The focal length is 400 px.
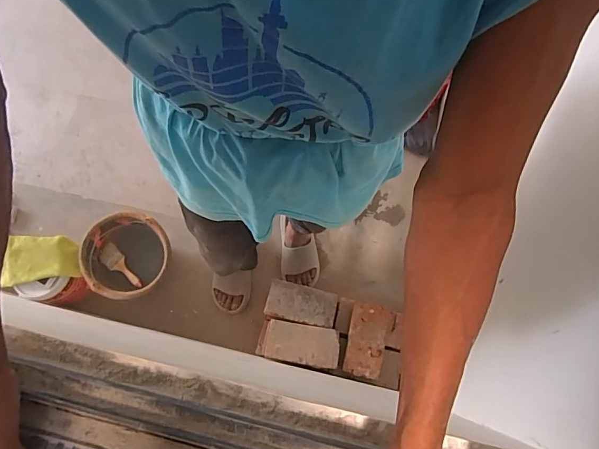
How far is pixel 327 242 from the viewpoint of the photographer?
1302mm

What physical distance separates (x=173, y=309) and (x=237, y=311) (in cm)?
20.4

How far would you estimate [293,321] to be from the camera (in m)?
1.085

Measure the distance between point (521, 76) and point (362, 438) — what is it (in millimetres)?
364

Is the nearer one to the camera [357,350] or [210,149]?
[210,149]

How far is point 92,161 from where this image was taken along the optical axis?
1.518 m

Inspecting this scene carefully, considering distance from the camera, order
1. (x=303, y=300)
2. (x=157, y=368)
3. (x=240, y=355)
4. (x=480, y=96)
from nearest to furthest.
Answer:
(x=480, y=96)
(x=157, y=368)
(x=240, y=355)
(x=303, y=300)

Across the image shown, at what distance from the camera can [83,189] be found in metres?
1.446

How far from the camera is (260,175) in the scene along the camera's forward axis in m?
0.442

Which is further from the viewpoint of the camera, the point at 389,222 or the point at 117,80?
the point at 117,80

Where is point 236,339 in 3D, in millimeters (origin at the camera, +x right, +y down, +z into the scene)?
(-189, 344, 1188)

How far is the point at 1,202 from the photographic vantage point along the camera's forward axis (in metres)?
0.354

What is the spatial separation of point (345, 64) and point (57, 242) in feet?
3.772

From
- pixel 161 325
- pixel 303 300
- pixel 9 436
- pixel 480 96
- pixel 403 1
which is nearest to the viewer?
pixel 403 1

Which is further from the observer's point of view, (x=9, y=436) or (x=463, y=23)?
(x=9, y=436)

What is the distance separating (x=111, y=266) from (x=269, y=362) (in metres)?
0.545

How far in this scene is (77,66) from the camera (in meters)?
1.591

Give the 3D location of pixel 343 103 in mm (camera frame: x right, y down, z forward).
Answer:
(30, -83, 271)

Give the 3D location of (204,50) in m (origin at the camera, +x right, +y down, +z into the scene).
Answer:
(-0.059, -0.108, 0.244)

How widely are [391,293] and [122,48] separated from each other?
1.099 m

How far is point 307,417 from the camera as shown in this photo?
0.422 metres

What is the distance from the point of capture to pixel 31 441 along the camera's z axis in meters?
0.383

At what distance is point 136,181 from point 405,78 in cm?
141.2
